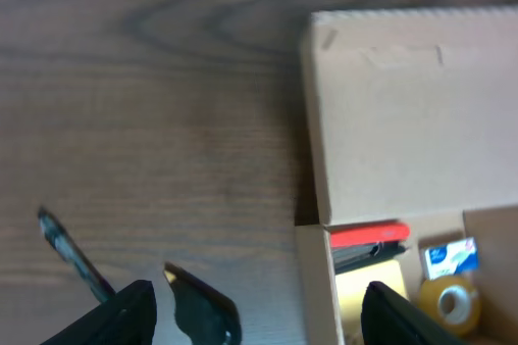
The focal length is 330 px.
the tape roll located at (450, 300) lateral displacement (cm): 19.5 to the right
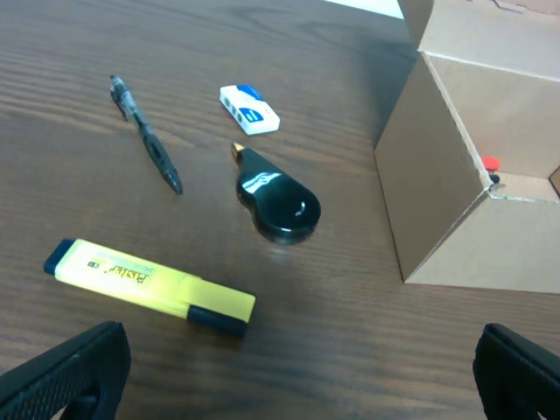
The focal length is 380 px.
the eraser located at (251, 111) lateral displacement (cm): 4.0 to the left
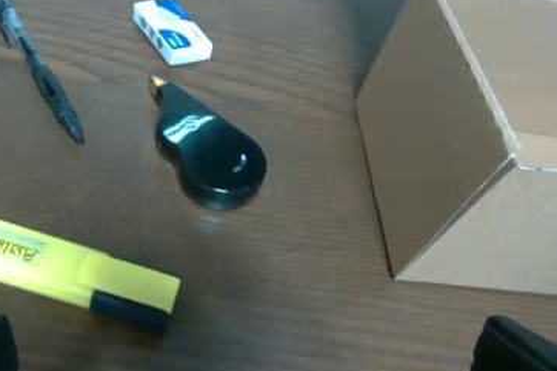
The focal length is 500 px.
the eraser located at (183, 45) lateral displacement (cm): 3.6 to the left
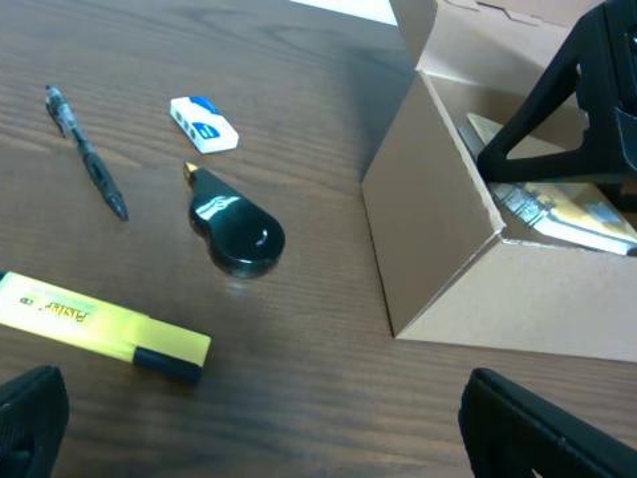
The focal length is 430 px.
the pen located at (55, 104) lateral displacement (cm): 14.9 to the left
